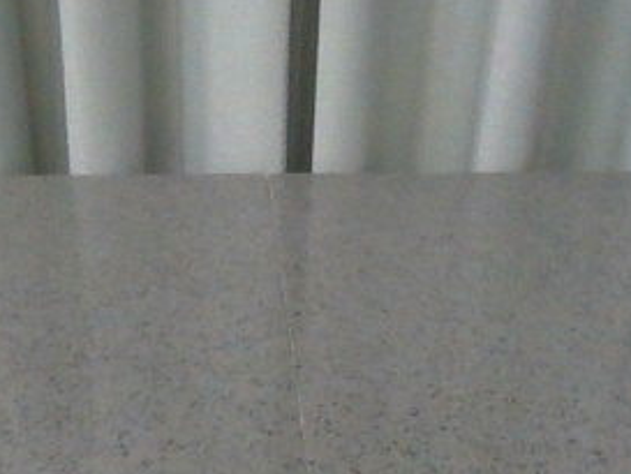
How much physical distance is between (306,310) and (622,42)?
1.186ft

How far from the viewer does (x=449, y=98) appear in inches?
27.76

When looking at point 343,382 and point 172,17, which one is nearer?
point 343,382

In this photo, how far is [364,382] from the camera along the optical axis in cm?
42.4

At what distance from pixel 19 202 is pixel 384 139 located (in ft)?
0.892

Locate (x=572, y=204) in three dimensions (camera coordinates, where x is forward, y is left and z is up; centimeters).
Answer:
(64.1, -16.6, 1.9)

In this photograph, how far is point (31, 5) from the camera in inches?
25.52

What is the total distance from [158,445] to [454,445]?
12.2 centimetres

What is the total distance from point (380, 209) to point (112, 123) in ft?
0.674

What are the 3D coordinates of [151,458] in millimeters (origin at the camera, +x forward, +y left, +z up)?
(361, 66, -90)

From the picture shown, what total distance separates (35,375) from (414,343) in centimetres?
18.4

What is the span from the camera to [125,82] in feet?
2.171

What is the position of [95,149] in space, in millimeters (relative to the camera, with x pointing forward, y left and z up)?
(669, 161, 64)

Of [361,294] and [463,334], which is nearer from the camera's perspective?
[463,334]

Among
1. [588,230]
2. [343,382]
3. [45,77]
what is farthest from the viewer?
[45,77]

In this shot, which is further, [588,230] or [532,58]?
[532,58]

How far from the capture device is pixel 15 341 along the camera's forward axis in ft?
1.439

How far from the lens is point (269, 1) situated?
25.41 inches

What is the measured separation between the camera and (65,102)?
2.177 feet

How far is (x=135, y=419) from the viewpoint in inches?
15.13

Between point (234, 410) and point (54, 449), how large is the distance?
0.081m

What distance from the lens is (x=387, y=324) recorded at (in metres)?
0.476

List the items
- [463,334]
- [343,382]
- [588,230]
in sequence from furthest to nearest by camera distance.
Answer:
1. [588,230]
2. [463,334]
3. [343,382]
